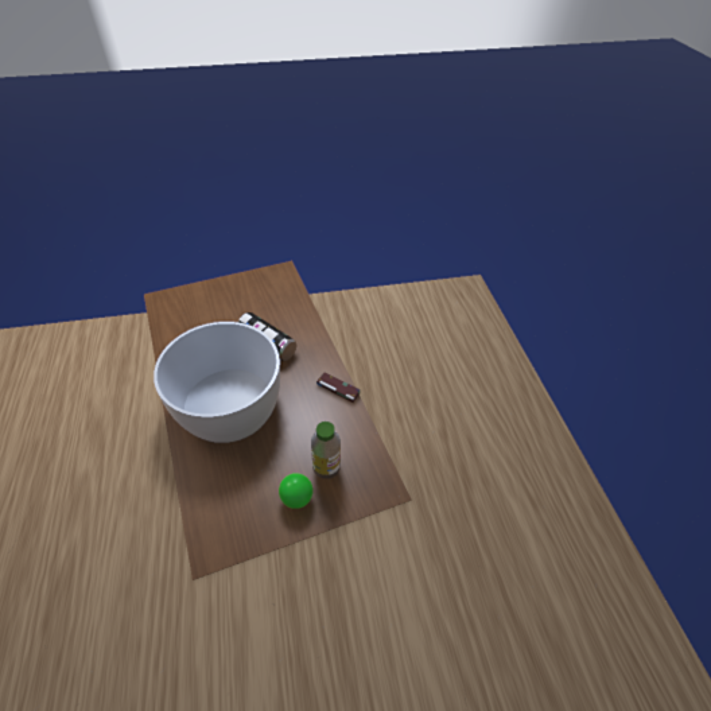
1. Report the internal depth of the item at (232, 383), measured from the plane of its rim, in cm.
11.4
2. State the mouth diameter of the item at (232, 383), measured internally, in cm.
20.9
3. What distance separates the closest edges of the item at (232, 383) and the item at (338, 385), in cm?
8.1
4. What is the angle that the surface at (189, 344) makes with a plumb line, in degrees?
3
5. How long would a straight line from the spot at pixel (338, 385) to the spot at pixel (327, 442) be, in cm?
20.7
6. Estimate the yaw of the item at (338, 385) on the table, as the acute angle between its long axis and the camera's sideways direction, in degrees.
30
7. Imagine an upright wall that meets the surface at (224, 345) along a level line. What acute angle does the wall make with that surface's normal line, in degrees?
81
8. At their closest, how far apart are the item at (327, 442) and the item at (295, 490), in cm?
2.5
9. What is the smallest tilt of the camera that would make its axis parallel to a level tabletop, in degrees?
49
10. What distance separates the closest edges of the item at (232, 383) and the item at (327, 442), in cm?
10.3
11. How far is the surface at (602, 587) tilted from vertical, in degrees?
90
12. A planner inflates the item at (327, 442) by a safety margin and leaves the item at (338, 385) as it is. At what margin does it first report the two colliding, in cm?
12.2
